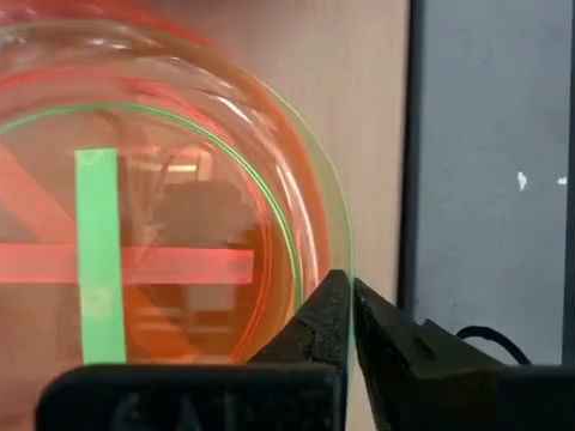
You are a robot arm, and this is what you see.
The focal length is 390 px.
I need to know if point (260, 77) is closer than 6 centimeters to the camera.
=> No.
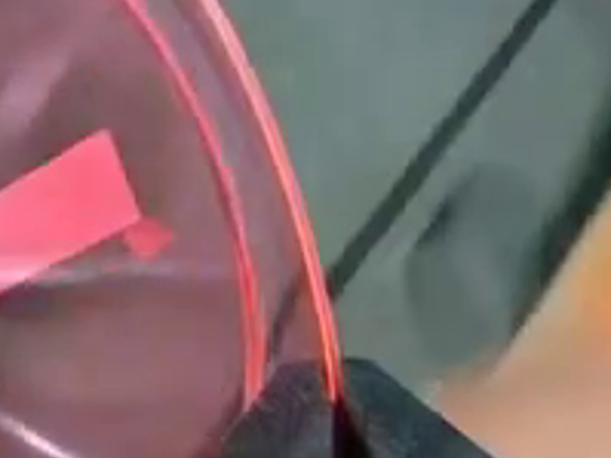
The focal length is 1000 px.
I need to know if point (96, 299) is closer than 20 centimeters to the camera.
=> Yes.
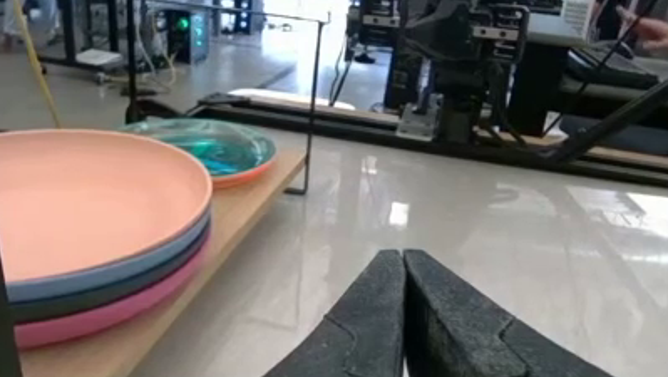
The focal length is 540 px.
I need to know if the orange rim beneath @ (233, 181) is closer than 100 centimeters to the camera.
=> Yes.
